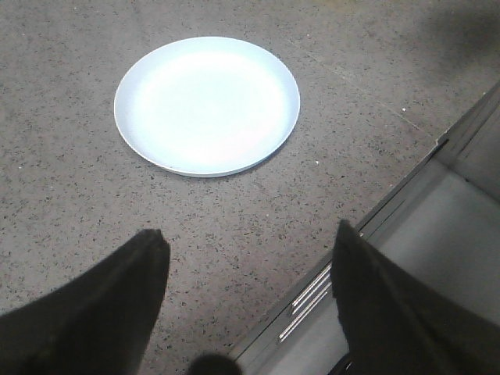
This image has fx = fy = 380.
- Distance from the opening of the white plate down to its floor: 0.016 m
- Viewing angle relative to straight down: 31 degrees
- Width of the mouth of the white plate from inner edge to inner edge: 0.172 m
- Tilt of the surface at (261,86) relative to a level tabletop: 11 degrees
